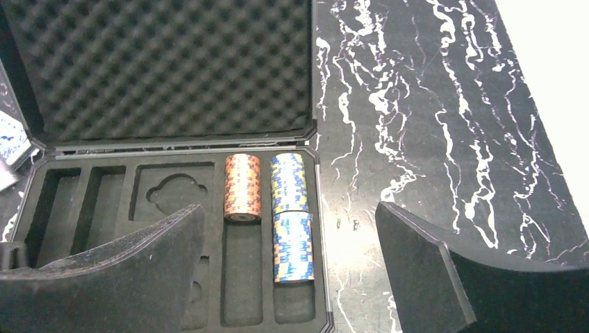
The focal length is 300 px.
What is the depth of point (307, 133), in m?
0.356
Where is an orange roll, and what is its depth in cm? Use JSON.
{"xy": [242, 163], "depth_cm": 33.0}
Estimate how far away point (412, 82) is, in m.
0.460
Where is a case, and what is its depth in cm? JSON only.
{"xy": [162, 86], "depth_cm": 35.8}
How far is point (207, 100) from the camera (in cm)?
36.3
